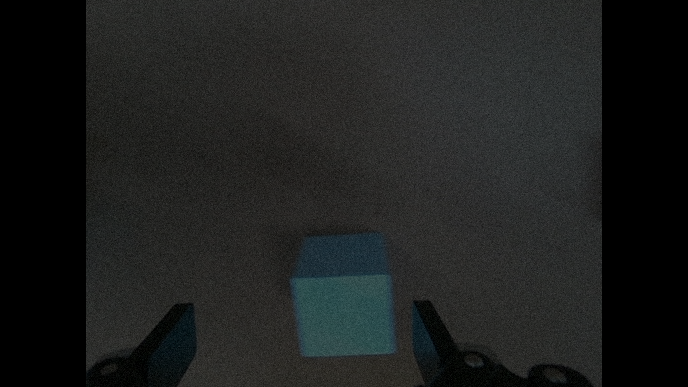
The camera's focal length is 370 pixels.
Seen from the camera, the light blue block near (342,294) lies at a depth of 23.6cm.
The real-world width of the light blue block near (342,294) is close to 6.4cm.
